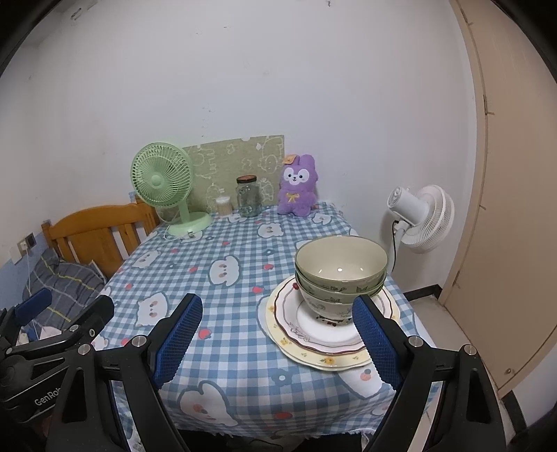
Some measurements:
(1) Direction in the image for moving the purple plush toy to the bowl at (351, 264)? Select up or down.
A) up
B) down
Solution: B
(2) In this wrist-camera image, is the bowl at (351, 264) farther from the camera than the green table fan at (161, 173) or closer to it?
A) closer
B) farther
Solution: A
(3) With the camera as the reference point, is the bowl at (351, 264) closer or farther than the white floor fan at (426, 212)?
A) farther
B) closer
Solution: B
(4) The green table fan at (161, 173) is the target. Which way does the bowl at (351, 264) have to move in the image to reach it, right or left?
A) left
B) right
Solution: A
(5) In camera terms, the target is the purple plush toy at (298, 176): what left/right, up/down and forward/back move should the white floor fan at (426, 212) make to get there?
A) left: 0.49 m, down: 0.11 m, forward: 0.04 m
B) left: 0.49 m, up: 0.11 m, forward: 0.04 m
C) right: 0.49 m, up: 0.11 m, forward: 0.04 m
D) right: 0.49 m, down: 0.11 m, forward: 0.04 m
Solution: B
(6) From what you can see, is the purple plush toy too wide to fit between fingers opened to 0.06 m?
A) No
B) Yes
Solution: B
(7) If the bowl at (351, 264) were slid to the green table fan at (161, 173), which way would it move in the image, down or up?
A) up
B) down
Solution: A
